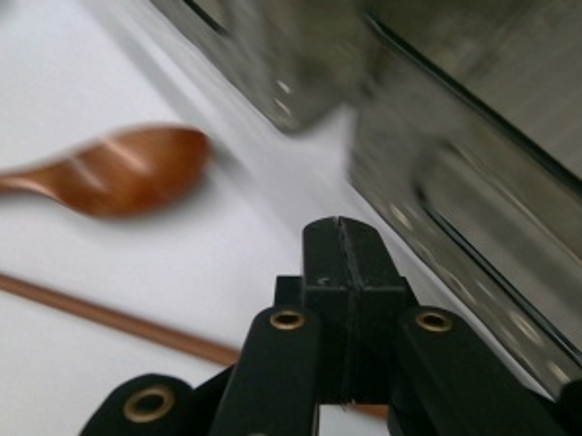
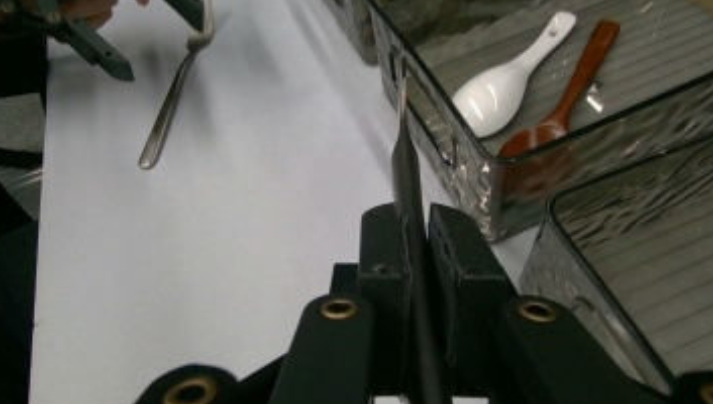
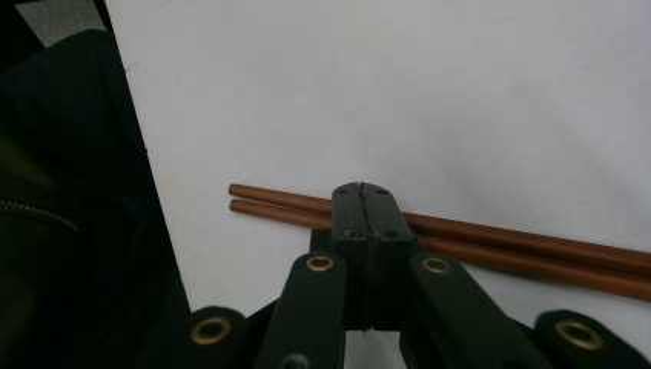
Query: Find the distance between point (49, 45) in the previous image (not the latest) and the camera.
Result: 0.448 m, roughly.
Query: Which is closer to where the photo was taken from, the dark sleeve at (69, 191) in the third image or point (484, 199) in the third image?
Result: Point (484, 199) in the third image, it seems.
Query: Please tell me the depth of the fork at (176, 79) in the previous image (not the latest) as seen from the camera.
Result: It's about 0.377 m away.
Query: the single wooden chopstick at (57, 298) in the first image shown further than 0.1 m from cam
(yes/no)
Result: Yes
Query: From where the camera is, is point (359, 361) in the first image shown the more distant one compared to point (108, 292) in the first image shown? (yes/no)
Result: No
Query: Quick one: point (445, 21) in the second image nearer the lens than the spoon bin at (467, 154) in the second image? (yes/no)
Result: No
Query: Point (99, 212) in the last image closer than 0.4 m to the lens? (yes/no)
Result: Yes
